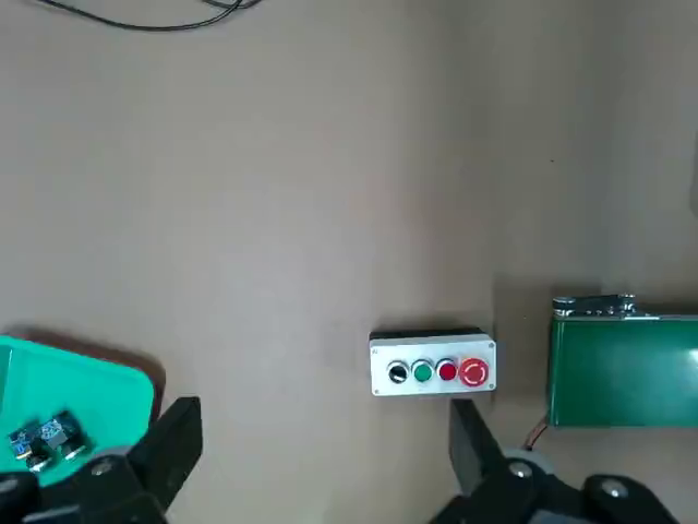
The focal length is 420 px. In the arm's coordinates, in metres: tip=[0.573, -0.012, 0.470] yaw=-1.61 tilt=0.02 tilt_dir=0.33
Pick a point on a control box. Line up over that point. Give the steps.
Control box: at (454, 360)
Where the gripper would land: (352, 267)
Offset right in the picture ≈ 0.137 m
Offset up in the picture ≈ -0.120 m
Picture right, in the arm's axes = (cos(yaw), sin(yaw)) = (cos(-1.61), sin(-1.61)) = (-0.039, -0.999)
Picture up, in the arm's axes = (-sin(yaw), cos(yaw)) = (0.999, -0.039)
Move = offset right × picture right + offset up × picture up = 0.137 × (-0.039, -0.999) + (-0.120) × (0.999, -0.039) = (-0.125, -0.132) m
New position = tip + move = (0.573, -0.012) + (-0.125, -0.132) = (0.448, -0.144) m
Length of the move = √((-0.125)² + (-0.132)²) = 0.182 m
Lined up before the move (within 0.02 m)? 0.182 ≥ 0.02, so no
